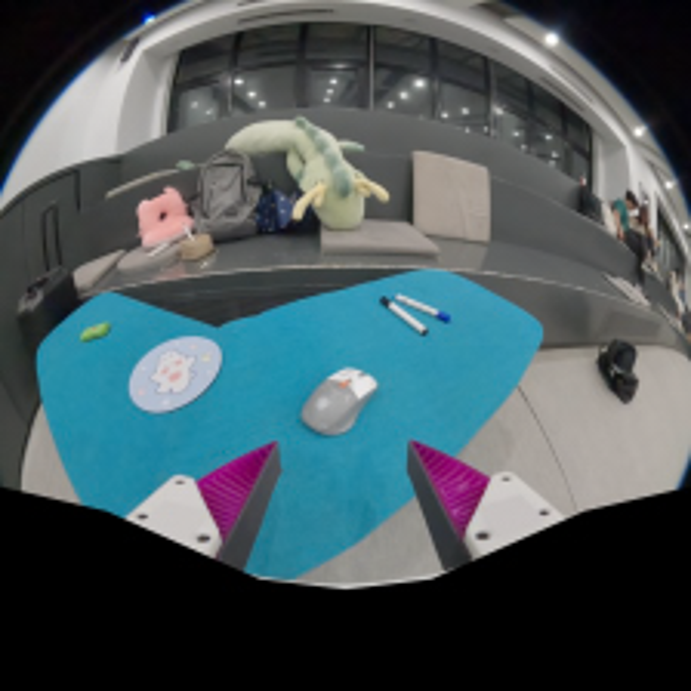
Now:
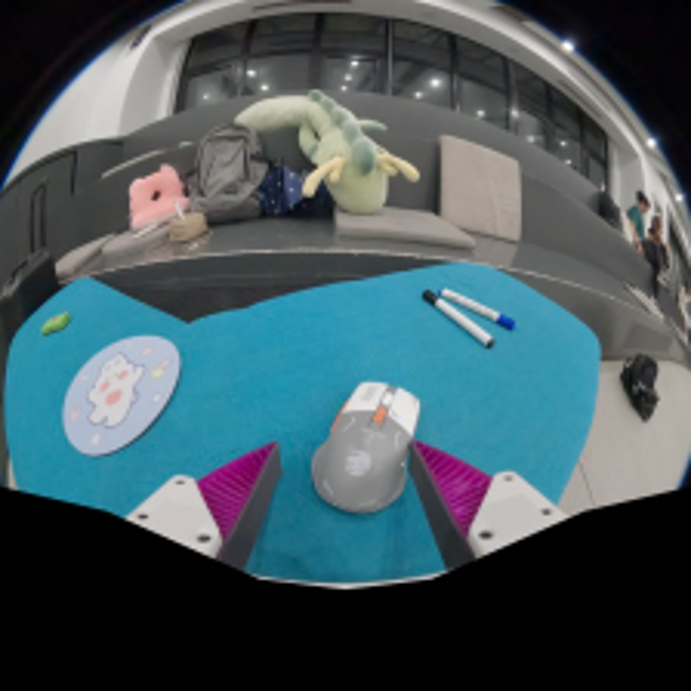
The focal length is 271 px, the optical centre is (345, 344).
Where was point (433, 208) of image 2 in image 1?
[407, 217]
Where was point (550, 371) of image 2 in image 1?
[474, 350]
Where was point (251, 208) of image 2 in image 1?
[249, 227]
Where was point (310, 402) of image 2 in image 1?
[303, 369]
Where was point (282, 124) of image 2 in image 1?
[271, 149]
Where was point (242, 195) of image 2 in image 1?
[241, 217]
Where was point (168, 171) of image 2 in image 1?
[171, 192]
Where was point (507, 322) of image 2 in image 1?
[445, 317]
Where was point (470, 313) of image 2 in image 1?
[415, 311]
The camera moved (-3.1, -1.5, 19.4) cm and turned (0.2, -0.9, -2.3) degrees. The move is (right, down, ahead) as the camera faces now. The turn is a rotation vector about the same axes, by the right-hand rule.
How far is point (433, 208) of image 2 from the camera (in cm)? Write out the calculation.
Same point in image 1: (407, 217)
Lens distortion: too large to triangulate
Depth ≈ 112.1 cm
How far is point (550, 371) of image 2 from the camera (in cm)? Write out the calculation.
Same point in image 1: (474, 350)
Lens distortion: too large to triangulate
Depth ≈ 30.9 cm
